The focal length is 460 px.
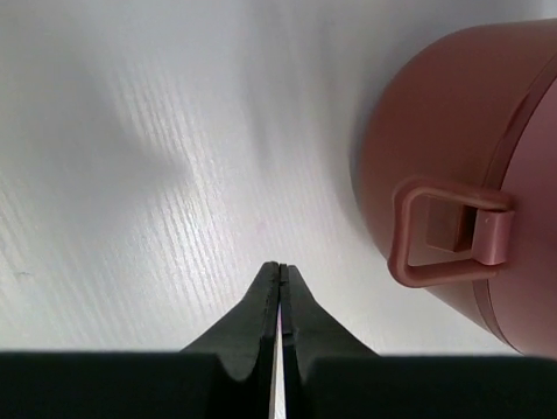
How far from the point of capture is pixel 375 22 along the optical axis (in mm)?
219

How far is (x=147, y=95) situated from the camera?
18.6 centimetres

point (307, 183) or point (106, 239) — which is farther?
point (307, 183)

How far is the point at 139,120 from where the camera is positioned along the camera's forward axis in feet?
0.616

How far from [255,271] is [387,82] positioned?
11.7 centimetres

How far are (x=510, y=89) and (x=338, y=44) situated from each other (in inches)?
3.44

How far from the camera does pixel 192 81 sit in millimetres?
192

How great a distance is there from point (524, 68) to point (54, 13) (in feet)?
0.549

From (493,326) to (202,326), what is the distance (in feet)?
0.441

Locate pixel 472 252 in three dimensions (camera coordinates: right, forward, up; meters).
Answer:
(0.065, 0.151, -0.015)

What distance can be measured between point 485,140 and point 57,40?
15.7cm

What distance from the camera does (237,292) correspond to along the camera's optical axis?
230 mm

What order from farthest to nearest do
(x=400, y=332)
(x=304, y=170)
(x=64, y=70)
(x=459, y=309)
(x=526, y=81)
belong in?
(x=400, y=332) > (x=304, y=170) > (x=459, y=309) > (x=64, y=70) > (x=526, y=81)

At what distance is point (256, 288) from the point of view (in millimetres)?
118

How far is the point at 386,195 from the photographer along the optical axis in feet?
0.686

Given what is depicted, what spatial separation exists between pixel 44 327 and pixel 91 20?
127 millimetres

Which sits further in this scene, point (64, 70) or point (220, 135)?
point (220, 135)

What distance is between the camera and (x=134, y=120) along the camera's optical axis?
18.7 cm

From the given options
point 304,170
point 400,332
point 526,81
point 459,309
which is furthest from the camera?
point 400,332

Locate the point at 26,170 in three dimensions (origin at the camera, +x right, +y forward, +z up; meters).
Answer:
(-0.097, 0.176, 0.015)

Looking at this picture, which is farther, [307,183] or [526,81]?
[307,183]

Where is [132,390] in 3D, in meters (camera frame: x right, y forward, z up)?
(-0.010, 0.032, -0.013)

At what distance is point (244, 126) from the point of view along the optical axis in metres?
0.207
